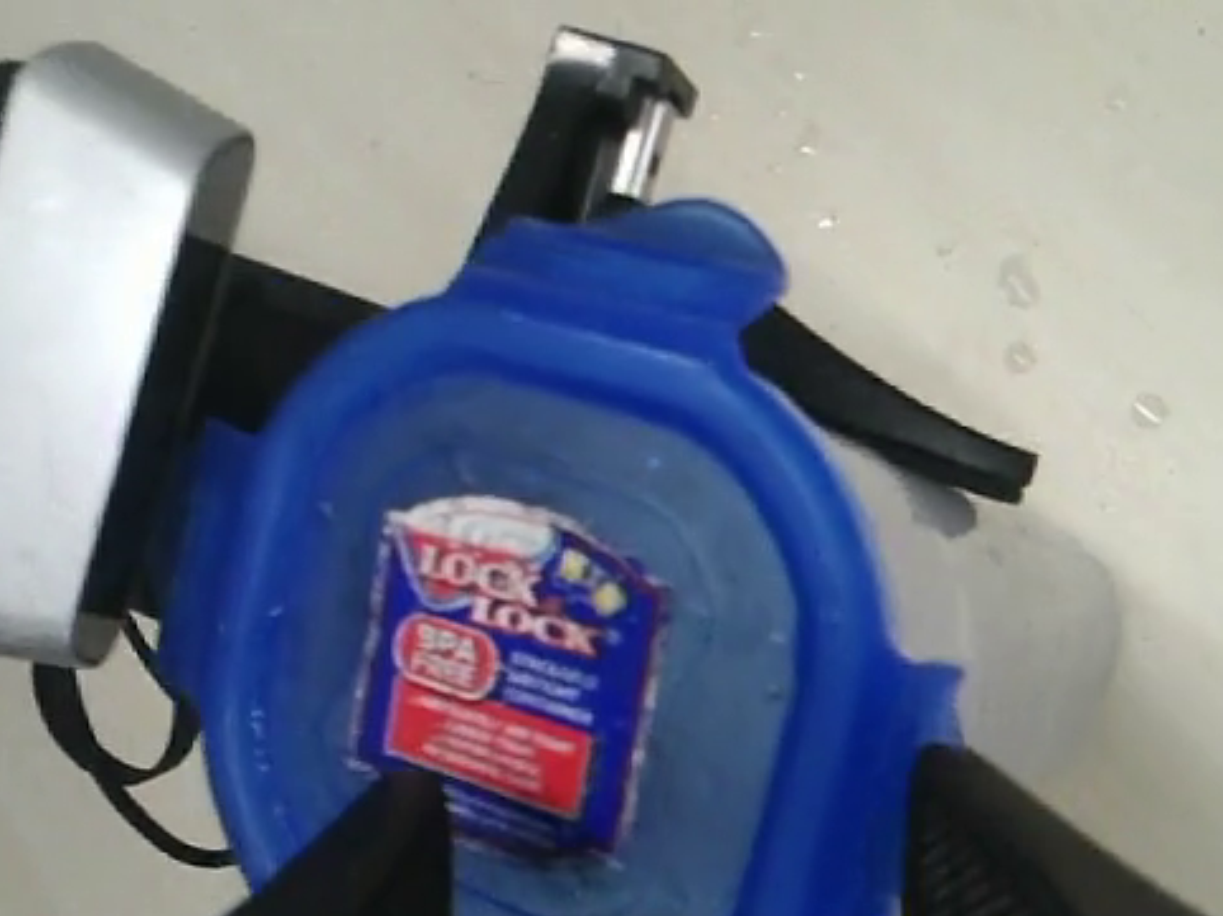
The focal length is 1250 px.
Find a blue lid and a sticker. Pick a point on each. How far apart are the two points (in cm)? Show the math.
Blue lid: pixel (539, 556), depth ~ 13.3 cm
Sticker: pixel (511, 658), depth ~ 13.4 cm
Offset in the image plane ~ 1.1 cm
Depth offset = 13.4 - 13.3 = 0.1 cm
Straight-line distance = sqrt(offset in the image plane**2 + depth offset**2) = sqrt(1.1**2 + 0.1**2) = 1.1 cm
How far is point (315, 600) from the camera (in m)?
0.147
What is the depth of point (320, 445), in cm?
14.7
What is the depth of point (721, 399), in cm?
12.3
